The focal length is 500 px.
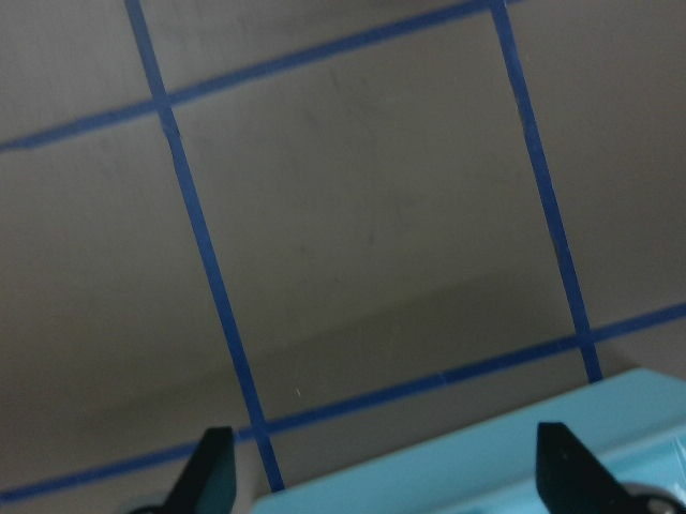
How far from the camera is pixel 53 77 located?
352 mm

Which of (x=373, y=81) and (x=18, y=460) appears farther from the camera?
(x=18, y=460)

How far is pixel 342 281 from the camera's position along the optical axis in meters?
0.352

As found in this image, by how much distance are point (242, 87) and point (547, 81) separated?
0.692 ft

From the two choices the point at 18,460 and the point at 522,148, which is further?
the point at 18,460

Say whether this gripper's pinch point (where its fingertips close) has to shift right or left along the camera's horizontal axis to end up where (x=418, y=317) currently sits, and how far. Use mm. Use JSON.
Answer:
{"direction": "right", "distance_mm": 38}

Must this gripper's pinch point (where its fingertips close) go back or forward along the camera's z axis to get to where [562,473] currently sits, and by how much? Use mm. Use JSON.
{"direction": "back", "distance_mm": 32}

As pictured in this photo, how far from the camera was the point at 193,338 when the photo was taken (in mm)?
359

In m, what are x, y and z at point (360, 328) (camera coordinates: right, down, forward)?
(0.008, 0.053, 0.354)

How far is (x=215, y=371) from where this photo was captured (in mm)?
360

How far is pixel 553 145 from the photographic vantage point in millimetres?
342

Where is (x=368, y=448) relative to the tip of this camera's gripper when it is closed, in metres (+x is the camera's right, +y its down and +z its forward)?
(0.003, 0.081, 0.199)

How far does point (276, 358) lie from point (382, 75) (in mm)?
214

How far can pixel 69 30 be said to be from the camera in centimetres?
35.0

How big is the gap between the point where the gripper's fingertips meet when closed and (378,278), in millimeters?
197

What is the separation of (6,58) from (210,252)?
202mm

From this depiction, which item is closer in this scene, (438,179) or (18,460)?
(438,179)

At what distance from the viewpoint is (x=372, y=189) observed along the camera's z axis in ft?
1.142

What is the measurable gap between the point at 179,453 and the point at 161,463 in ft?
0.052

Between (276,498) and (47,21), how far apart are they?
381mm

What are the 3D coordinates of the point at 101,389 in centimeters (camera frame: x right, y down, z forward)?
(-18.3, 10.0, 36.4)

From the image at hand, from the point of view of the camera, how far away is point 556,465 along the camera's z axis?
13.1 centimetres

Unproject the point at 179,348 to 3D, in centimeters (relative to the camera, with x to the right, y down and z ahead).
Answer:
(-12.3, 6.9, 36.0)

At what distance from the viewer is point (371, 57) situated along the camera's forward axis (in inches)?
13.51

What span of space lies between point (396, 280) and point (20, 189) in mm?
279
